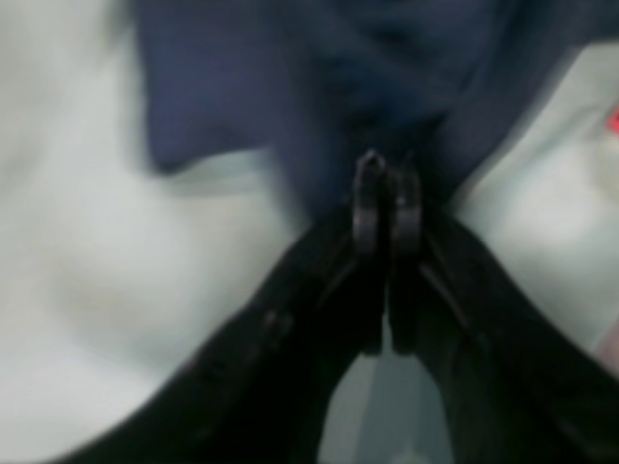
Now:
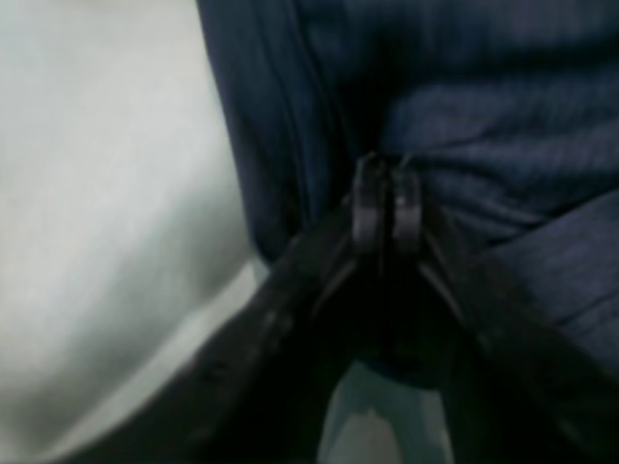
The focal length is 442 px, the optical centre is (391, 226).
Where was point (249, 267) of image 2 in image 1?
[66, 123]
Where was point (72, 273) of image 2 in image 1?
out of view
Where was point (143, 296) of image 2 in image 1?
out of view
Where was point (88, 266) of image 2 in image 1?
out of view
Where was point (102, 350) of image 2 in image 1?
out of view
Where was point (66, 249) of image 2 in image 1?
out of view
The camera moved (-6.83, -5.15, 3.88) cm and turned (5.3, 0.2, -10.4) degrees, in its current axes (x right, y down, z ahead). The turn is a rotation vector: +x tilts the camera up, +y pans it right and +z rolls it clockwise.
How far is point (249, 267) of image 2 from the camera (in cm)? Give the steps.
Match in image 1: (66, 123)
Lens distortion: small
With the camera's turn undone = (66, 123) rotated by (-5.3, -0.2, 10.4) degrees = (91, 109)
Parallax in x = 91 - 249 = -158 px
Pixels from centre = 91 - 391 = -300 px
Depth = (focal length * move right - pixels from centre * move ahead) / parallax = (442 * (-6.83) - (-300) * 3.88) / (-158) = (-3018.86 - (-1164)) / (-158) = -1854.86 / (-158) = 11.7 cm
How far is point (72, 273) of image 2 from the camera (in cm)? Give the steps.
Match in image 1: out of view, so can't triangulate
Depth by eye: about 10.9 cm
